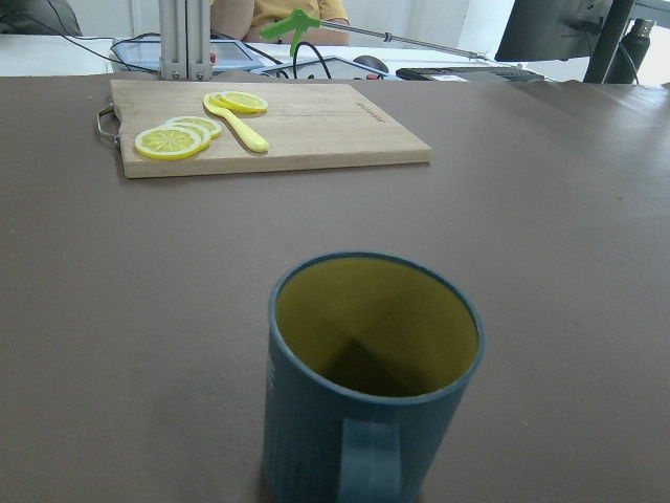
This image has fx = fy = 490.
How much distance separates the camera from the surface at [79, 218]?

14.8 in

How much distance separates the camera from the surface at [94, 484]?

8.3 in

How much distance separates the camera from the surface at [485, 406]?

10.9 in

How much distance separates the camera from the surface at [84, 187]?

16.4 in

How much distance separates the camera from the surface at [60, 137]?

19.2 in

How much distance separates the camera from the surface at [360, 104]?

25.6 in

